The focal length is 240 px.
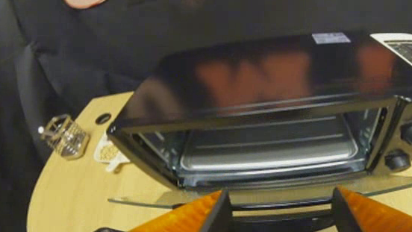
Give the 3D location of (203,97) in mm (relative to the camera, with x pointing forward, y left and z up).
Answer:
(248, 3, 21)

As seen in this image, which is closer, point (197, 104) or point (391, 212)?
point (391, 212)

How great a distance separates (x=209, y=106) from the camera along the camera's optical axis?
23.2 cm

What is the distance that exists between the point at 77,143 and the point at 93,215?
231 millimetres

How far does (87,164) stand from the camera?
1.694 feet

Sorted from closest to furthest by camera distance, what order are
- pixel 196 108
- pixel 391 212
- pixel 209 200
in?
pixel 391 212
pixel 209 200
pixel 196 108

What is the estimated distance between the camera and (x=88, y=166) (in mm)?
510

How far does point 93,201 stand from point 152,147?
25.7 centimetres

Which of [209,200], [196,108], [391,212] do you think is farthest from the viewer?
[196,108]

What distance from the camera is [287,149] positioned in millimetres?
301

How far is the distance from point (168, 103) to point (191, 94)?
0.026m

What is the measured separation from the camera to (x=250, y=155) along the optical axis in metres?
0.311

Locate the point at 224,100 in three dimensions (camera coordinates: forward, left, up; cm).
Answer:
(23.4, -1.8, 1.7)

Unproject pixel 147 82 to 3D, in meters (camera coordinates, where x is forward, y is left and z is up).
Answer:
(0.315, 0.078, 0.048)

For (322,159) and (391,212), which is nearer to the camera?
(391,212)

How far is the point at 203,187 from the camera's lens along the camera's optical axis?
30.6 cm

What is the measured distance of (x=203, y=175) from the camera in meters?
0.315

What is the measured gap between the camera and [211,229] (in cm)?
10.9

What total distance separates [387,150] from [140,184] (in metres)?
0.393

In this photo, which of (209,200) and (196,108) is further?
(196,108)

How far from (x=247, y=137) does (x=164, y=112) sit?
143 mm

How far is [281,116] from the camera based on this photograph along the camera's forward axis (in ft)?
0.667

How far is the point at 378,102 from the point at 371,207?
0.128m
